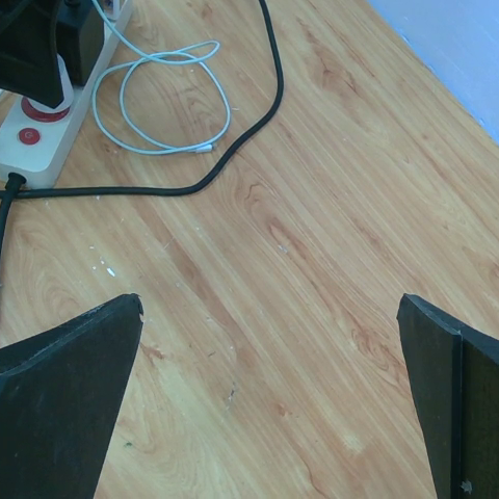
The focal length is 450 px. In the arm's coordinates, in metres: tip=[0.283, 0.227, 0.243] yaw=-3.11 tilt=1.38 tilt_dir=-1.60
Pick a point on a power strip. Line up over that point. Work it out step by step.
Power strip: pixel (31, 140)
Where the gripper would land: (181, 407)
Offset right in the picture ≈ -0.146 m
Offset up in the picture ≈ 0.191 m
Picture right, in the arm's axes = (cos(yaw), sin(yaw)) = (cos(-3.11), sin(-3.11)) = (-1.000, -0.032)
Picture up, in the arm's axes = (-sin(yaw), cos(yaw)) = (0.032, -1.000)
Move = offset right × picture right + offset up × picture up = -0.146 × (-1.000, -0.032) + 0.191 × (0.032, -1.000) = (0.152, -0.186) m
Target = tip + move = (0.283, 0.227) + (0.152, -0.186) = (0.435, 0.041) m
Length of the move = √(0.152² + (-0.186)²) = 0.240 m
Already lined up (within 0.02 m)? 0.240 ≥ 0.02, so no
